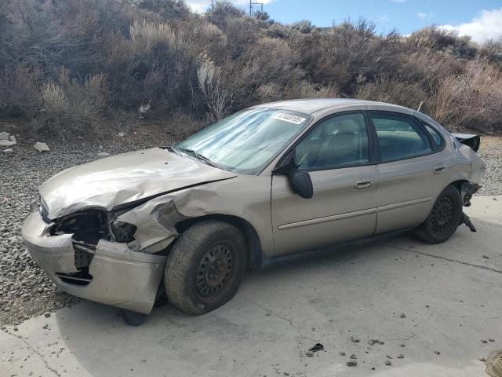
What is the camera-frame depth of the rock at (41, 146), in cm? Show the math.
Edges: (33, 147), (49, 147)
True size parallel to the image plane ≈ 27.3 cm
Size in pixels = 49 − 33 = 16 px
Focal length ≈ 470 px
Depth = focal length × true size / size in pixels = 470 × 27.3 / 16 = 801.9 cm
